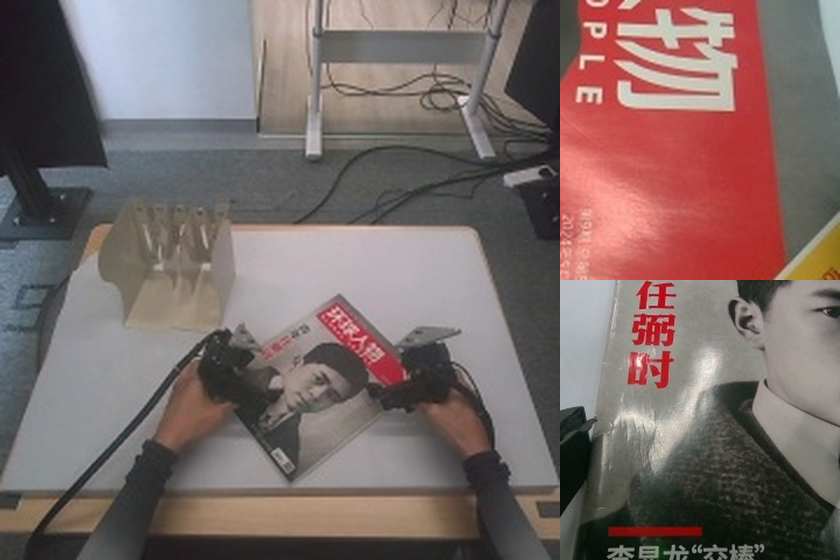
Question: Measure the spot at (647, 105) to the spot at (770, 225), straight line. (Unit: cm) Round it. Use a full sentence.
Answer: The real-world distance between the spot at (647, 105) and the spot at (770, 225) is approximately 3 centimetres.

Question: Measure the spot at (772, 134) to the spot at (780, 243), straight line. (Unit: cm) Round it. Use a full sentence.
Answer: The real-world distance between the spot at (772, 134) and the spot at (780, 243) is approximately 2 centimetres.

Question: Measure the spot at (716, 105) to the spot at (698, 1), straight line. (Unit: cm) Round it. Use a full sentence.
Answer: The real-world distance between the spot at (716, 105) and the spot at (698, 1) is approximately 3 centimetres.

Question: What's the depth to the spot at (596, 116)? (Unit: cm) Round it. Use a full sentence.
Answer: From the lens, the spot at (596, 116) is about 10 centimetres away.

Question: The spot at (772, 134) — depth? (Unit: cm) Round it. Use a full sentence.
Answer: From the lens, the spot at (772, 134) is about 10 centimetres away.

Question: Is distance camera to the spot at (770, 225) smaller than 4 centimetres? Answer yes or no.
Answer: No

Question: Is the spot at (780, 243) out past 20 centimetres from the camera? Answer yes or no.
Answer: No

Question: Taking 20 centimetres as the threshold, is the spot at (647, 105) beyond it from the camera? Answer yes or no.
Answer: No

